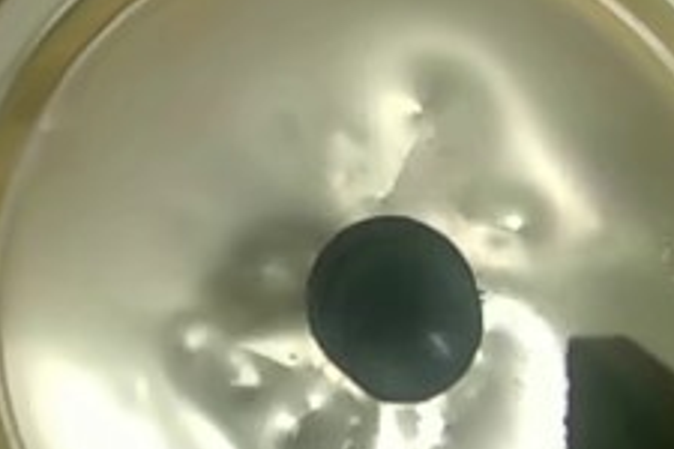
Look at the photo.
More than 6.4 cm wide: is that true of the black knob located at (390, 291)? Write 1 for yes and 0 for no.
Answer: 0
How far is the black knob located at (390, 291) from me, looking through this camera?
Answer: About 6.8 in from the camera.
